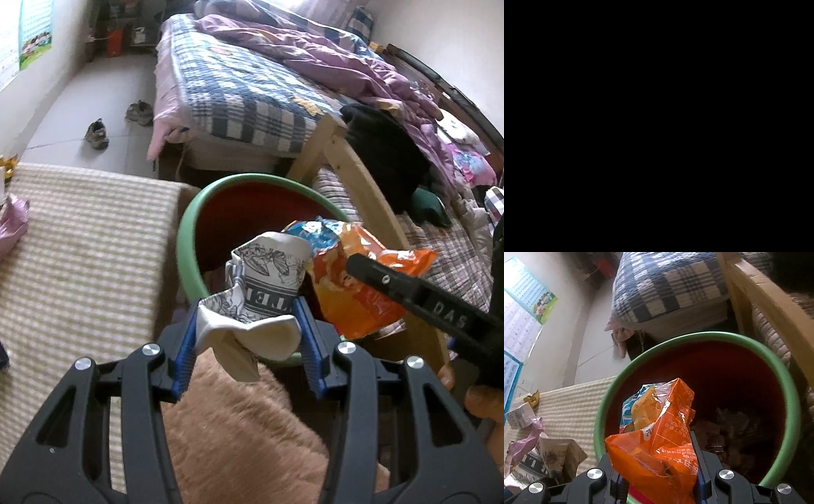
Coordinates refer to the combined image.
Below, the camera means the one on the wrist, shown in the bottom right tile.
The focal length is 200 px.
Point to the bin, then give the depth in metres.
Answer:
(791,394), 0.154 metres

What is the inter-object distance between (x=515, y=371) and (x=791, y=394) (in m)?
1.158

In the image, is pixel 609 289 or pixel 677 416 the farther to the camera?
pixel 609 289

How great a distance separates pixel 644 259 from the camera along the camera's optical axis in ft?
1.644

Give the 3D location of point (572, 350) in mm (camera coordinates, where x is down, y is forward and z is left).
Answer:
(-220, 1400, 667)

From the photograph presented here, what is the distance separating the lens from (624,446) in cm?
7.5

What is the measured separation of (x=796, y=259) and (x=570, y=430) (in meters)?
0.541

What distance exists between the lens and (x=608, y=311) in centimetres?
161.9

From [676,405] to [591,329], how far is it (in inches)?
64.69

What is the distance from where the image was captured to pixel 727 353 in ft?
0.855

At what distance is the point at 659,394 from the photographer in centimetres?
12.6

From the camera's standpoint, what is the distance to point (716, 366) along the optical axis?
29.2cm

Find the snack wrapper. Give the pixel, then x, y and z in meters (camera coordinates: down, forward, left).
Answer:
(665, 446), at (0.032, 0.090, -0.003)

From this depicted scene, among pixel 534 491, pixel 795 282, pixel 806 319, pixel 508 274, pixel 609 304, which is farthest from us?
pixel 609 304

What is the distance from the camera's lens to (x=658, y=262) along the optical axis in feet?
1.403

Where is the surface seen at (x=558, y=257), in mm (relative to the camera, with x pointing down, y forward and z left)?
(-1316, 1622, 1070)

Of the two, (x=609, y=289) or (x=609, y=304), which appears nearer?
(x=609, y=304)

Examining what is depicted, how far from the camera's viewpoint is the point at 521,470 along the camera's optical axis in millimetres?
124

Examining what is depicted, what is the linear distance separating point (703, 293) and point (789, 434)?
1.085 ft
